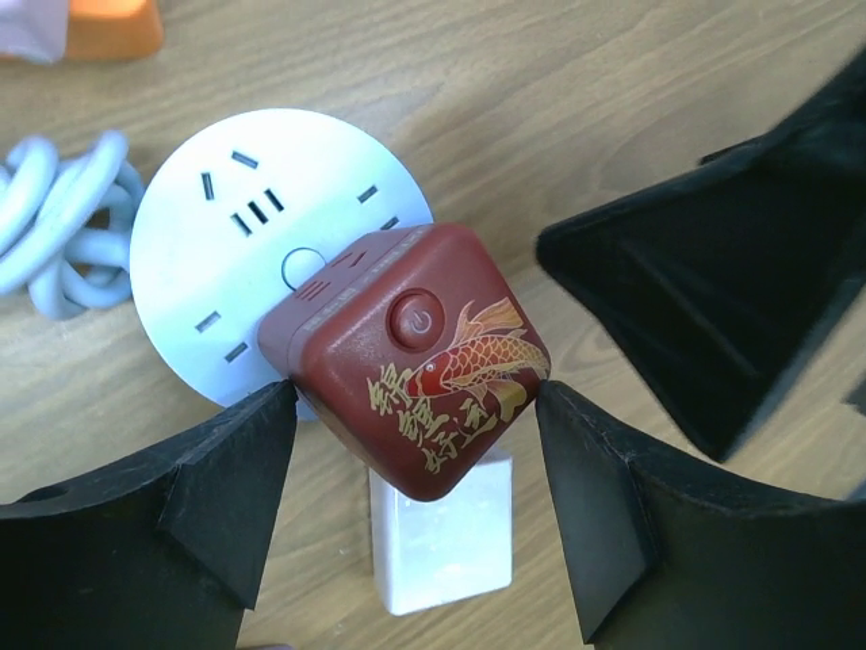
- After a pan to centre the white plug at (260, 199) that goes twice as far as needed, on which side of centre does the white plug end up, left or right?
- Right
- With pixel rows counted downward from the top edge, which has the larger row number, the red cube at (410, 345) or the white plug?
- The red cube
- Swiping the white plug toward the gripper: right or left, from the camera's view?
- Right
